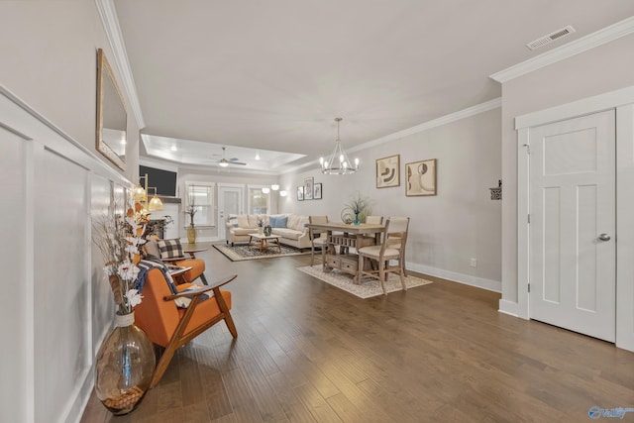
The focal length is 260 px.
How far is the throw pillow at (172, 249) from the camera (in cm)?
346.4
